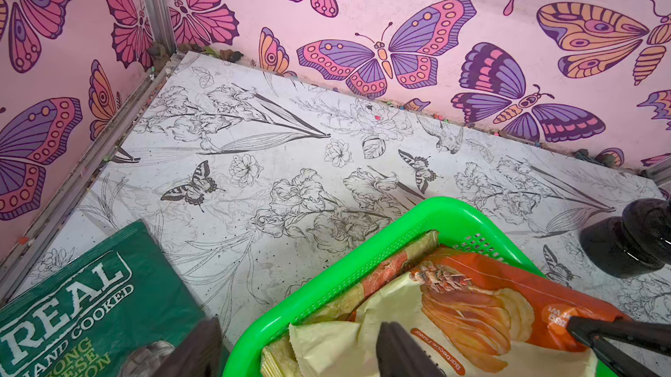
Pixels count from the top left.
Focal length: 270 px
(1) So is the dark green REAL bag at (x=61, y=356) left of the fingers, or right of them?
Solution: left
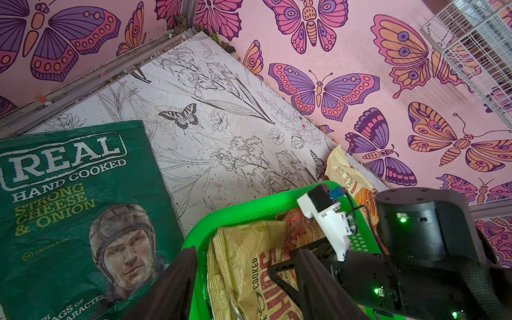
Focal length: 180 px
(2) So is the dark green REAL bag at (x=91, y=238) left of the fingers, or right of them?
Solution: left
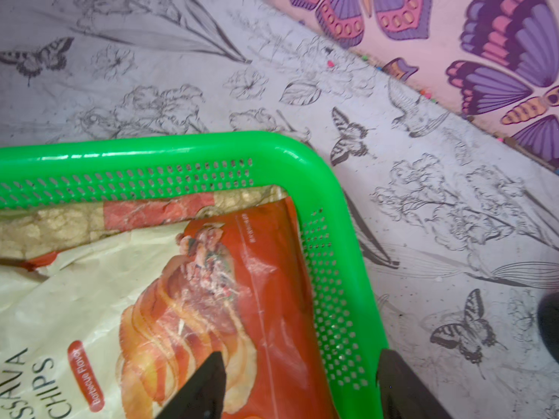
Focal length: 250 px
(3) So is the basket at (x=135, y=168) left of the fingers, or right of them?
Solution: left
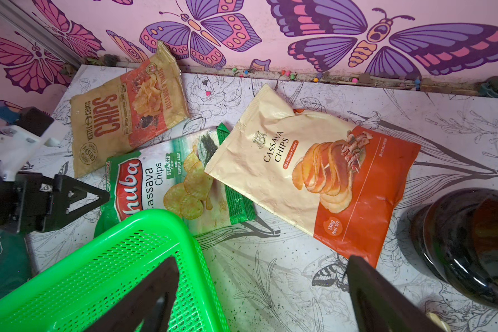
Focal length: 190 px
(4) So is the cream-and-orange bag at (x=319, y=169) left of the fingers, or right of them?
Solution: right
